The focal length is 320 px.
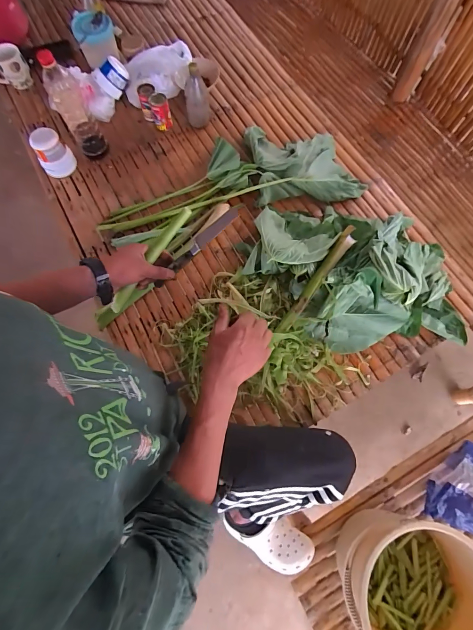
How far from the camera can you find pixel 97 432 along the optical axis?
0.28m

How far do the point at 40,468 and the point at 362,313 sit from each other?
0.72m

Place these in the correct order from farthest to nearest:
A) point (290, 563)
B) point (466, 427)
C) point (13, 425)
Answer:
point (466, 427) > point (290, 563) > point (13, 425)

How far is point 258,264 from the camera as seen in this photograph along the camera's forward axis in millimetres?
798

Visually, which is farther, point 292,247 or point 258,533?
point 258,533

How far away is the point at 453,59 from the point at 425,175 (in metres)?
0.48

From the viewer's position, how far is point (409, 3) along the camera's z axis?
1.41 metres

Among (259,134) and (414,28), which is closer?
(259,134)

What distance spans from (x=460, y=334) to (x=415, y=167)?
0.97 m

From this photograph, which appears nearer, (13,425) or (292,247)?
(13,425)

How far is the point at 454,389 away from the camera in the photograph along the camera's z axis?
1.52 meters

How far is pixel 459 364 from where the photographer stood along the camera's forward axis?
62.96 inches

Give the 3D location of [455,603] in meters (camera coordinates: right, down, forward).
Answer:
(0.539, 0.709, 0.780)

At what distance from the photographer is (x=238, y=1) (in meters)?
1.75

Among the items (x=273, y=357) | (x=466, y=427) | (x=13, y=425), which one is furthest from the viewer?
(x=466, y=427)

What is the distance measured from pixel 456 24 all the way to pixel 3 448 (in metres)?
1.92

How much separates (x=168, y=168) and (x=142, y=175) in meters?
0.08

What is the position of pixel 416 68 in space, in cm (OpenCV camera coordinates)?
(82.3, -112.8, 144.9)

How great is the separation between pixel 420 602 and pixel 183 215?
1.06 metres

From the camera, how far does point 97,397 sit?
1.030 feet

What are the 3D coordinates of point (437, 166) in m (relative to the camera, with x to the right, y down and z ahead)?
(0.890, -0.656, 1.405)

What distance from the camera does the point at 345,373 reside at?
743 millimetres

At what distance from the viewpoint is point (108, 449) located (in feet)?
0.92
